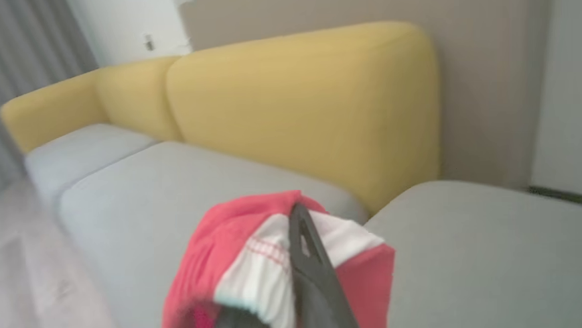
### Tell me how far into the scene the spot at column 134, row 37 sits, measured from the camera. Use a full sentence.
The camera is separated from the spot at column 134, row 37 by 2305 millimetres.

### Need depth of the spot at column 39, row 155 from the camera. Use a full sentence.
Along the camera's viewing axis, the spot at column 39, row 155 is 1891 millimetres out.

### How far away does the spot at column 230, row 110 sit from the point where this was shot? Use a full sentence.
The estimated depth of the spot at column 230, row 110 from the camera is 1179 millimetres.

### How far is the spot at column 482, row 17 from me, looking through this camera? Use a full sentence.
The distance between the camera and the spot at column 482, row 17 comes out to 786 millimetres.

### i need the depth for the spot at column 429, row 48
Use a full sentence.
The distance between the camera and the spot at column 429, row 48 comes out to 851 millimetres.

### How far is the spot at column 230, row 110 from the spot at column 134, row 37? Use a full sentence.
The distance separating the spot at column 230, row 110 and the spot at column 134, row 37 is roughly 1587 millimetres.

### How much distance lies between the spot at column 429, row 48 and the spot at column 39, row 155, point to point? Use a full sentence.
Taking depth into account, the spot at column 429, row 48 and the spot at column 39, row 155 are 2136 millimetres apart.

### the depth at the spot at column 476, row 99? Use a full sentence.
The distance between the lens and the spot at column 476, row 99 is 877 millimetres.

